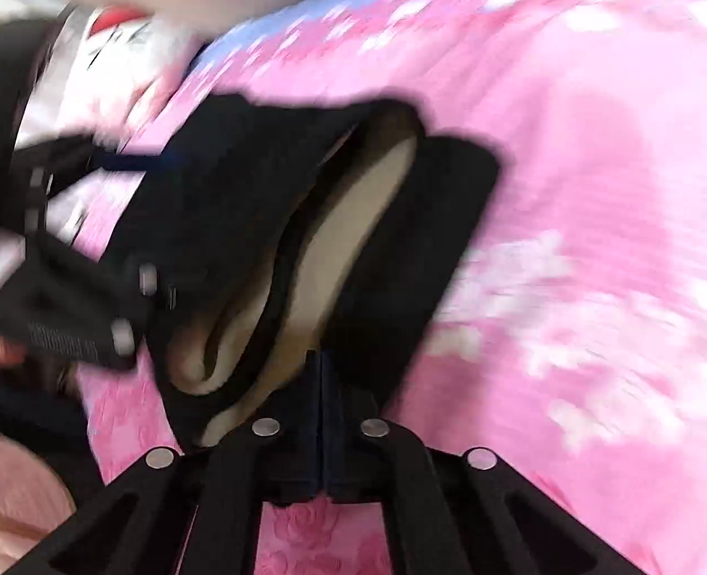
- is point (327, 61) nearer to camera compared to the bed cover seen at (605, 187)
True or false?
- false
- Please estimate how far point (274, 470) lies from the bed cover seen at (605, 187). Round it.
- 6 in
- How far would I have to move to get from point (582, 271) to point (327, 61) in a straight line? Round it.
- 12 in
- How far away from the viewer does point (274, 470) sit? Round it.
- 3 in
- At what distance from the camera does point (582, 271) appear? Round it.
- 4 in
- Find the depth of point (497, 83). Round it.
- 7 in
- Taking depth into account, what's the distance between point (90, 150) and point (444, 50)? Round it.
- 10 in
